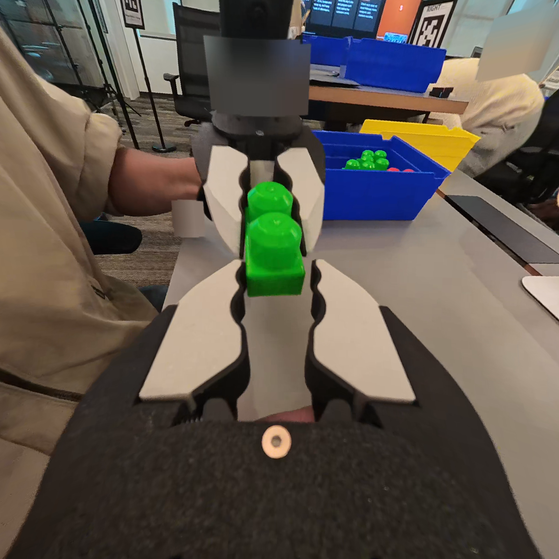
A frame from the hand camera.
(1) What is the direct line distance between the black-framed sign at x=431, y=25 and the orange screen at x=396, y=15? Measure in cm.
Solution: Roughly 235.5cm
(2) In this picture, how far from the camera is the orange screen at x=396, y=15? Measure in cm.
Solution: Roughly 284.0cm
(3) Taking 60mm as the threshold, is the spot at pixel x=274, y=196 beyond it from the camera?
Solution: Yes
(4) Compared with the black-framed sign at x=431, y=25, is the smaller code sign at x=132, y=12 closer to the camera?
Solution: No
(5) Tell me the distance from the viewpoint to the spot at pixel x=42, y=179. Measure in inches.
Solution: Roughly 9.1in
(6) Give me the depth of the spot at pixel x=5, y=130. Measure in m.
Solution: Roughly 0.199m
